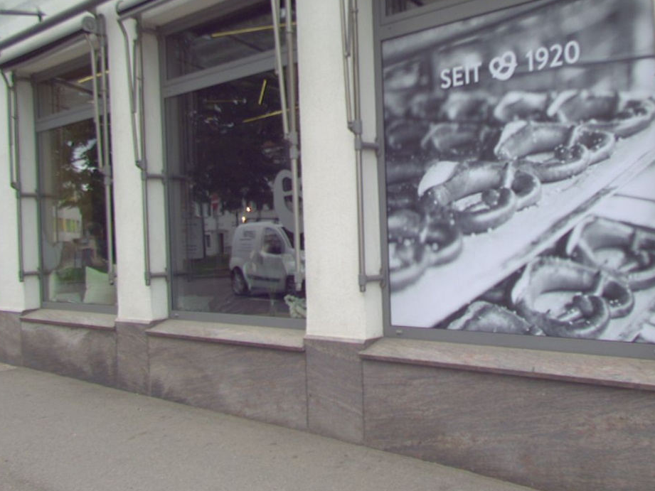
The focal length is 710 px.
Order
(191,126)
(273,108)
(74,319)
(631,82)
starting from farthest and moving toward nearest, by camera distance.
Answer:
(74,319), (191,126), (273,108), (631,82)

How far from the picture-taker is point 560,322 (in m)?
3.58

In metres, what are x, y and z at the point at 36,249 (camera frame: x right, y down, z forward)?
(-3.04, 0.04, 7.73)

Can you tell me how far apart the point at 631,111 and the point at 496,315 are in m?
1.25

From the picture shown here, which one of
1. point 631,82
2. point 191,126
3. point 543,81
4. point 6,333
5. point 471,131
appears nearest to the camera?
point 631,82

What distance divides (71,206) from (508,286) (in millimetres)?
5652

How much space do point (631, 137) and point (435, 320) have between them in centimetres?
149

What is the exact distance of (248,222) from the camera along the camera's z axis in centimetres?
593

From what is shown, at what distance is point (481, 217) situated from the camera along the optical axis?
390 cm

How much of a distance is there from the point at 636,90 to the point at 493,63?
812 mm

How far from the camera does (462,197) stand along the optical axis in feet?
13.0

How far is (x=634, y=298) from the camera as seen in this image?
10.8 feet

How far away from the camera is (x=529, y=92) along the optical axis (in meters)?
3.67

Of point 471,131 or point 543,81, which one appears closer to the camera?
point 543,81

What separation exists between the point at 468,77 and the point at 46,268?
5.48 m

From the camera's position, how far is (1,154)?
7.79 meters

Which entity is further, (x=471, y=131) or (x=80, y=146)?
(x=80, y=146)

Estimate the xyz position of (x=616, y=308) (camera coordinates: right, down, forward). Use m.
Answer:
(1.41, 0.30, 3.37)

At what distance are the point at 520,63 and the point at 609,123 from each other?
1.98 ft

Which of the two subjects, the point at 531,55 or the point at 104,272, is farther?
the point at 104,272

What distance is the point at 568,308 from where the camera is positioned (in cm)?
354

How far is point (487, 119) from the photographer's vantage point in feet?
12.6

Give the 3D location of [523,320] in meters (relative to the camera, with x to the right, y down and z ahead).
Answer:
(1.04, 0.39, 3.71)
